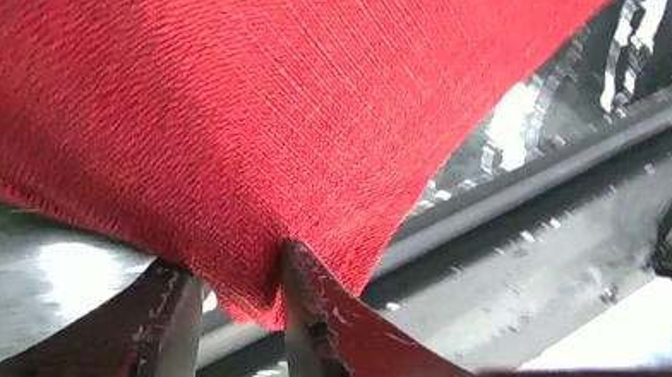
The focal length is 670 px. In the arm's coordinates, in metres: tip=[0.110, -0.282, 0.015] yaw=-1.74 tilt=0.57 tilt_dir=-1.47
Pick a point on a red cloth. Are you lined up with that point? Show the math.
Red cloth: at (194, 4)
Spot straight below the gripper: (239, 252)
Gap right in the picture ≈ -0.008 m
Gap up in the picture ≈ 0.063 m
Picture right, in the arm's axes = (cos(yaw), sin(yaw)) = (cos(-1.74), sin(-1.74)) = (-0.168, -0.986)
Picture up, in the arm's axes = (-sin(yaw), cos(yaw)) = (0.986, -0.168)
Move = gap right * picture right + gap up * picture up = -0.008 * (-0.168, -0.986) + 0.063 * (0.986, -0.168) = (0.063, -0.003) m
New position = tip + move = (0.110, -0.282) + (0.063, -0.003) = (0.173, -0.285) m
Length of the move = sqrt(0.063^2 + (-0.003)^2) = 0.063 m
Lined up (within 0.02 m)? 0.063 >= 0.02, so no
